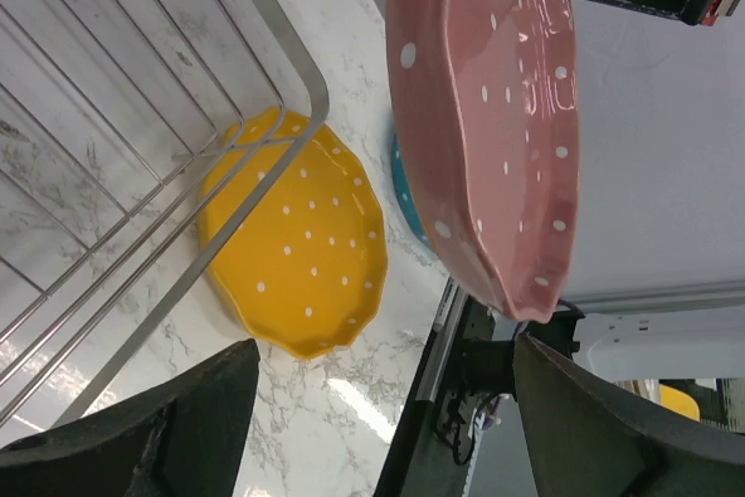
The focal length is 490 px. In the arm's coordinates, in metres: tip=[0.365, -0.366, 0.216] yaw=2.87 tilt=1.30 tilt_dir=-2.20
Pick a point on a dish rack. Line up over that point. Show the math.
Dish rack: pixel (113, 82)
Where the gripper would land: (98, 374)
Gap right in the image ≈ -0.018 m, after correcting for the viewing angle (in raw pixels, the point is right of the landing spot)
Gap up in the image ≈ 0.175 m
Image right, in the arm's axes = (cos(yaw), sin(yaw)) = (cos(2.87), sin(2.87)) = (-0.963, 0.268)
Image up, in the arm's axes = (-sin(yaw), cos(yaw)) = (-0.268, -0.963)
Move = gap right * image right + gap up * image up = -0.018 * (-0.963, 0.268) + 0.175 * (-0.268, -0.963) = (-0.030, -0.173) m
Goal = tip + move = (0.365, -0.366) + (-0.030, -0.173) = (0.335, -0.539) m
Distance to move = sqrt((-0.030)^2 + (-0.173)^2) = 0.176 m
Lined up already (within 0.02 m)? 0.176 >= 0.02, so no
